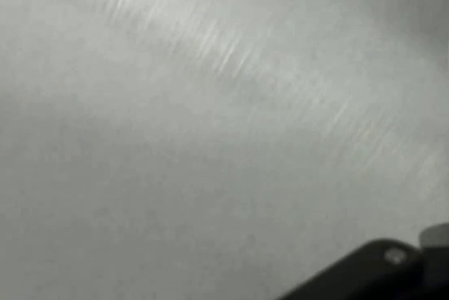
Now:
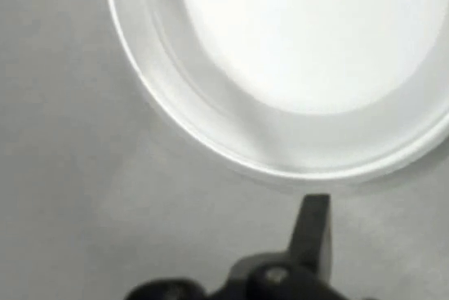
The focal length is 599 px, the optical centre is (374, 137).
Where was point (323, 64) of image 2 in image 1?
out of view
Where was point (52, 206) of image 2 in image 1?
out of view
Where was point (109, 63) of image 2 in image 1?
out of view
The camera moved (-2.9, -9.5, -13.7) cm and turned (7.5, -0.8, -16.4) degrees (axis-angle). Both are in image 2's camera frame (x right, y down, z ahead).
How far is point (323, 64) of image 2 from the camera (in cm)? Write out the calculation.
Same point in image 1: out of view, so can't triangulate
Estimated depth ≈ 33.6 cm
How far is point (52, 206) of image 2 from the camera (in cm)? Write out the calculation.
Same point in image 1: out of view, so can't triangulate
Estimated depth ≈ 38.9 cm
